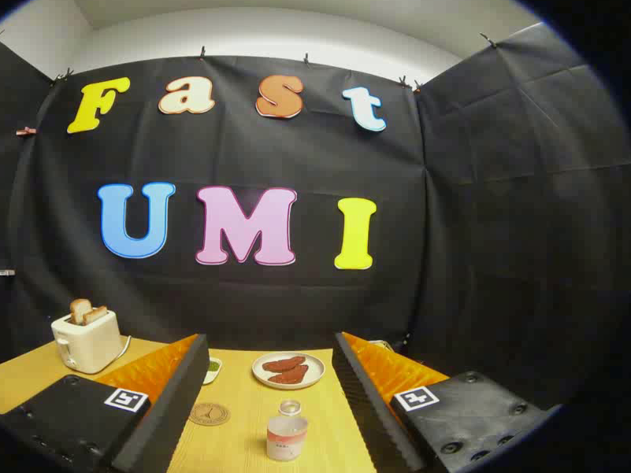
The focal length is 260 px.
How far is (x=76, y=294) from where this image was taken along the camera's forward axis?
0.643m

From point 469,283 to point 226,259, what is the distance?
2.840 feet

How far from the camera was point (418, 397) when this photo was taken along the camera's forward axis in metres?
0.069

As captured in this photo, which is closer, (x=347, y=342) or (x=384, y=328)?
(x=347, y=342)

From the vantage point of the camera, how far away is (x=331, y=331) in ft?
2.963

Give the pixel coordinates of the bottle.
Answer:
[286, 432]

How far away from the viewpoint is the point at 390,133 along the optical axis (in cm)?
101.3

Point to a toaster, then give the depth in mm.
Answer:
(87,340), 375 mm

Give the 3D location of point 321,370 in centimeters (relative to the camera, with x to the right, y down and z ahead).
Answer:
(3.1, 40.8, 60.3)

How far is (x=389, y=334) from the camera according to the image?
971 mm

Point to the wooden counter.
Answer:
(230, 453)

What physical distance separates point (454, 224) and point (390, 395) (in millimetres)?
980

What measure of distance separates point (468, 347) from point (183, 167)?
126.0cm

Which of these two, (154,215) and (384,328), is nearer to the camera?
(154,215)

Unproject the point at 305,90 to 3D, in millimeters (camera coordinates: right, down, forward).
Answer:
(-18, -700, 918)

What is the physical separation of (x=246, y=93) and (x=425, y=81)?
103.6 centimetres

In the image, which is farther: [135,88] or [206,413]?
[135,88]

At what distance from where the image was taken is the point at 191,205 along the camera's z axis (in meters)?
0.788

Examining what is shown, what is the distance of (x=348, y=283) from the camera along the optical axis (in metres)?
0.925

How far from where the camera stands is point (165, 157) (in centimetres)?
76.4
